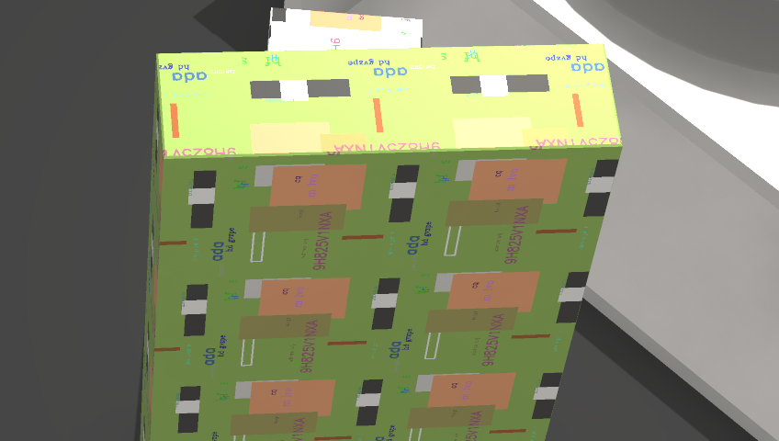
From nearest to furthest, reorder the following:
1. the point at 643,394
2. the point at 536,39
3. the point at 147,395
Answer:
the point at 147,395
the point at 643,394
the point at 536,39

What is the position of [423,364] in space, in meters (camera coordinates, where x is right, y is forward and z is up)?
(0.015, 1.268, -0.063)

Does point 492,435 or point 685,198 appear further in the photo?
point 685,198

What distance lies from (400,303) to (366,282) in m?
0.023

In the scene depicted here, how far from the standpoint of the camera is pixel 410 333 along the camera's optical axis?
4.089 ft

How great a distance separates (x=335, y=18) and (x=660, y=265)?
0.798ft

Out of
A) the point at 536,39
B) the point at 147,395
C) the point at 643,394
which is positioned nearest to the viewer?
the point at 147,395

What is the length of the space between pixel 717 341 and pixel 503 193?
12.49 inches

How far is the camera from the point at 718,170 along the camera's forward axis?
151.3 cm

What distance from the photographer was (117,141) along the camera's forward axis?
4.931 ft

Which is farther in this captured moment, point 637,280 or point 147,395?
point 637,280

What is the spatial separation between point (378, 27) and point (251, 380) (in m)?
0.183

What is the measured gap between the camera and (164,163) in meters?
1.126

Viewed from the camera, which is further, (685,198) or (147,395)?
(685,198)

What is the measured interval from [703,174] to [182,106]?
447 millimetres

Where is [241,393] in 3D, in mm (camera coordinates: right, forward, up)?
(-65, 1273, -76)

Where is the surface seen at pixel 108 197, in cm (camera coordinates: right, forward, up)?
(-14.4, 148.2, 1.2)

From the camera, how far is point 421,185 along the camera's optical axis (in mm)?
1156

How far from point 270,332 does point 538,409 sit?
0.477 feet

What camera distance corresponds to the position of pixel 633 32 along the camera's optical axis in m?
1.344

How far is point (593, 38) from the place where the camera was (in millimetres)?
1340

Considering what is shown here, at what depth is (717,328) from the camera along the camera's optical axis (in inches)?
57.33

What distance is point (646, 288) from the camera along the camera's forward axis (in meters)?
1.466
